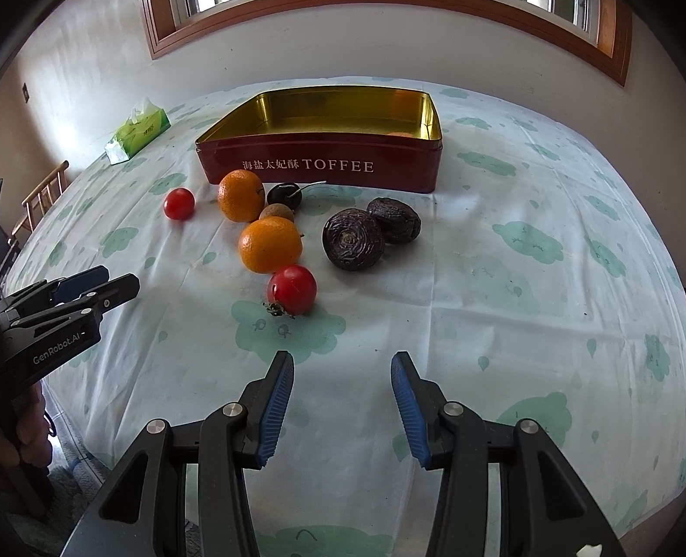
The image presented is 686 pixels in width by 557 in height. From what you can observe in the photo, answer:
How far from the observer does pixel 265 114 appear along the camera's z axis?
334 mm

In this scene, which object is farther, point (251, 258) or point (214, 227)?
point (214, 227)

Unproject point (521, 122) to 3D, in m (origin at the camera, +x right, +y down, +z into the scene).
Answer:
(0.338, -0.301, 0.363)

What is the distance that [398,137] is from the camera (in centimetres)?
18.2

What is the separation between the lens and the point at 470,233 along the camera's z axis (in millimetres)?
187

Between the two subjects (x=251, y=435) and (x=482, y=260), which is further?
(x=482, y=260)

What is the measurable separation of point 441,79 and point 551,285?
660 millimetres

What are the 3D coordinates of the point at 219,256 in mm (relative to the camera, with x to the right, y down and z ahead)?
(-93, -17, 186)

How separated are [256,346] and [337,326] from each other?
0.05 meters

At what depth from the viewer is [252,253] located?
15.4 centimetres

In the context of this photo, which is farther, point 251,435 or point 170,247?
point 170,247

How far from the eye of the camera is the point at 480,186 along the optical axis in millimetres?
225

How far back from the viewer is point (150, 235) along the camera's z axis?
210 millimetres

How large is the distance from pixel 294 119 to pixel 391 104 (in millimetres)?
139

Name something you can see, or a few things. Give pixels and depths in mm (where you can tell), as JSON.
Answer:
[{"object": "desk", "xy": [538, 342], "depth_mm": 133}, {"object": "cherry", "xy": [284, 196], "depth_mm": 196}, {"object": "tissue pack", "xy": [136, 131]}, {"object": "tin", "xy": [325, 167], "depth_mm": 217}]

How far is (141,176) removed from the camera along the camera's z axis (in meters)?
0.30

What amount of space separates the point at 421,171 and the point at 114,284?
0.818 ft

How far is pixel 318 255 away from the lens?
7.11 inches
